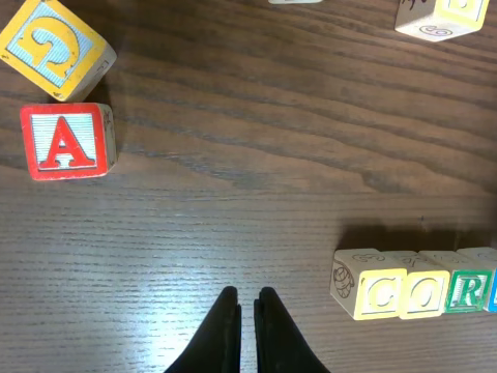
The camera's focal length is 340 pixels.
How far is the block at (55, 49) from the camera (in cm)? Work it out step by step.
Real span ≈ 3.0 cm
Opposite edges: (32, 80), (79, 18)
Span in the image = sqrt((79 - 32)^2 + (80 - 18)^2) = 78 px
Depth = focal length * real span / span in the image = 340 * 3.0 / 78 = 13.1 cm
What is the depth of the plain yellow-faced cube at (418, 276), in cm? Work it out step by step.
Real span ≈ 3.8 cm
Opposite edges: (416, 253), (422, 317)
Span in the image = sqrt((422 - 416)^2 + (317 - 253)^2) = 64 px
Depth = focal length * real span / span in the image = 340 * 3.8 / 64 = 20.2 cm
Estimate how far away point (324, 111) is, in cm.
18.9
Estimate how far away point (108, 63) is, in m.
0.15
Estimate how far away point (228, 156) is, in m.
0.18
